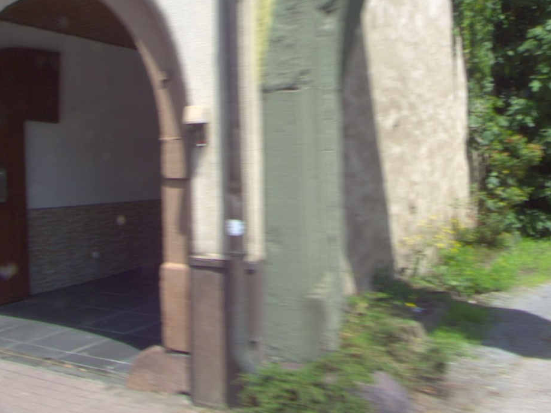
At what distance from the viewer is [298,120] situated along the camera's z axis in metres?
3.36

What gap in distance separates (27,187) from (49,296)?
1.30 metres

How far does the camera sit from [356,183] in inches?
185

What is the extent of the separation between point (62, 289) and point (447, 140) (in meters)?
5.25

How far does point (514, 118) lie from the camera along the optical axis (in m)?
9.06

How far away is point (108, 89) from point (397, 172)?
15.4ft

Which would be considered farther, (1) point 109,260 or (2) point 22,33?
(1) point 109,260

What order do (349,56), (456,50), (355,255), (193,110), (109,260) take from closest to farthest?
(193,110) → (349,56) → (355,255) → (456,50) → (109,260)

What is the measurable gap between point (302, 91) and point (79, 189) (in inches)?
214

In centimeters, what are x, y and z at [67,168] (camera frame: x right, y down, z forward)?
(-272, -49, 785)

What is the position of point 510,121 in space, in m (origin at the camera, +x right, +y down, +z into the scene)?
(3.87, -1.33, 9.46)

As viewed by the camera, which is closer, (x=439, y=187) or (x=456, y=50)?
(x=439, y=187)

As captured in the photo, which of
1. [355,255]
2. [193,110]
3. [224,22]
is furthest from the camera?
[355,255]

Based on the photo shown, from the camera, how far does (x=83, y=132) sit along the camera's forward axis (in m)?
8.07

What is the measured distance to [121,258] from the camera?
28.2ft

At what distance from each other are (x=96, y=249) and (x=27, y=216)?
1165 mm

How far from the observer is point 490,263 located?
7032mm

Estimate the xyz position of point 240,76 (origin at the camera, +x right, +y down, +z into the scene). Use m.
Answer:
(-0.20, -0.72, 3.36)

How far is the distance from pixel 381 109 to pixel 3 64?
4525mm

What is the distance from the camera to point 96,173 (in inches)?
324

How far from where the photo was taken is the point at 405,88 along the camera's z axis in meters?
5.86

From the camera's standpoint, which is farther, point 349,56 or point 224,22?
point 349,56

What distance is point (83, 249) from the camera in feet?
26.4
